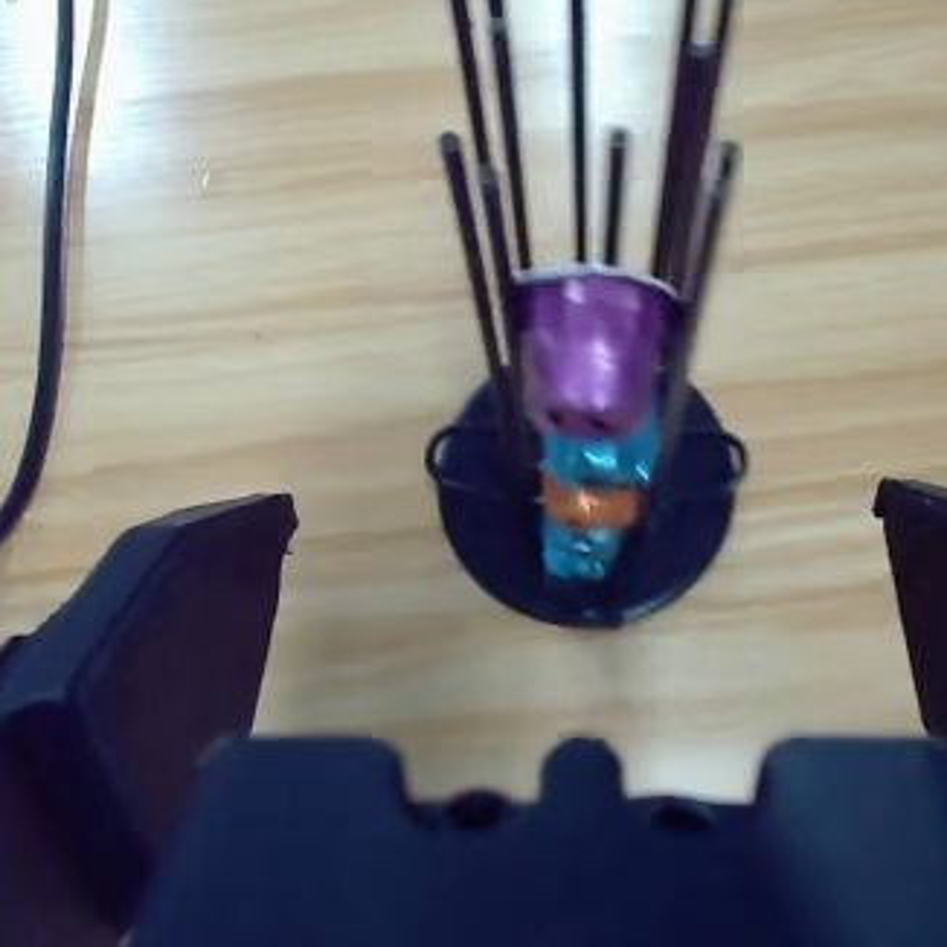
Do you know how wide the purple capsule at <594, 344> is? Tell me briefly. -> The purple capsule at <594, 344> measures 29 millimeters across.
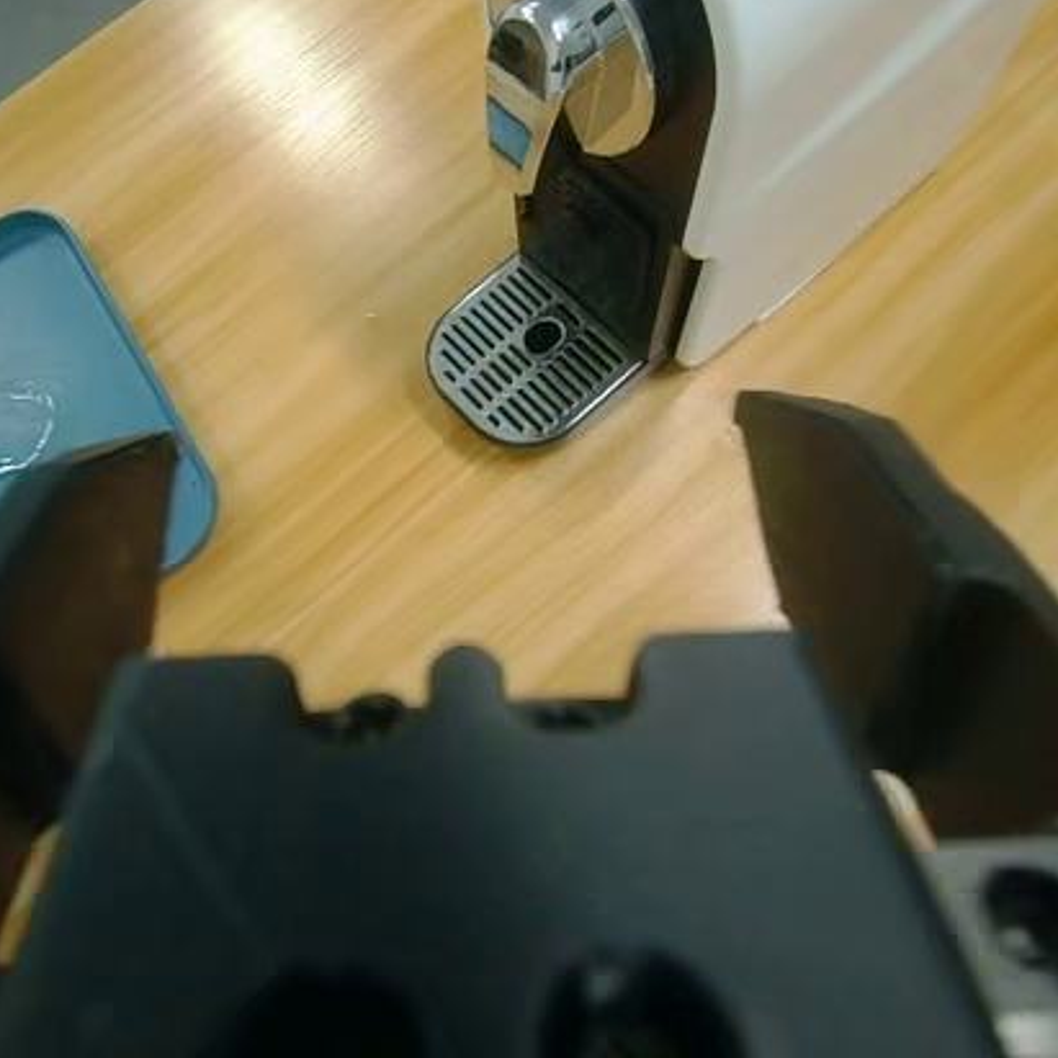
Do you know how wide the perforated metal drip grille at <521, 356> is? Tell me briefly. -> The perforated metal drip grille at <521, 356> measures 82 millimeters across.
